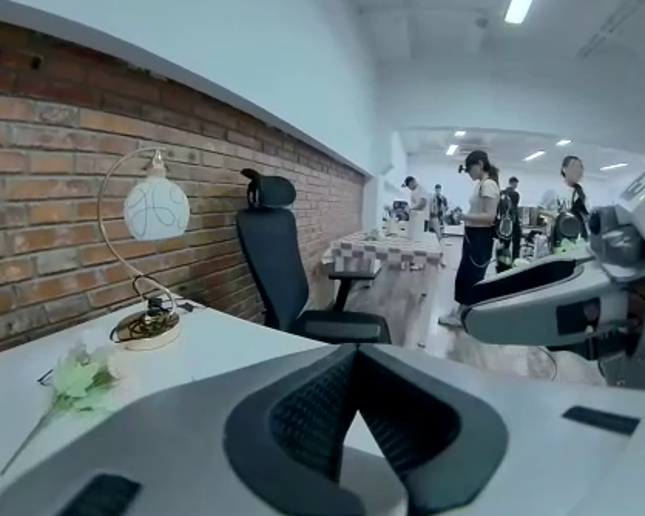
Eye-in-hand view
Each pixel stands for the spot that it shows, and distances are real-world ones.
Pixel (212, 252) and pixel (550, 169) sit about 21 ft from each other.
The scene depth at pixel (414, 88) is 8 ft.
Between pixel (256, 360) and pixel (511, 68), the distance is 12 ft.
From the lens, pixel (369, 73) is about 7 ft away.
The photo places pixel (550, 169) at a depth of 11 ft.
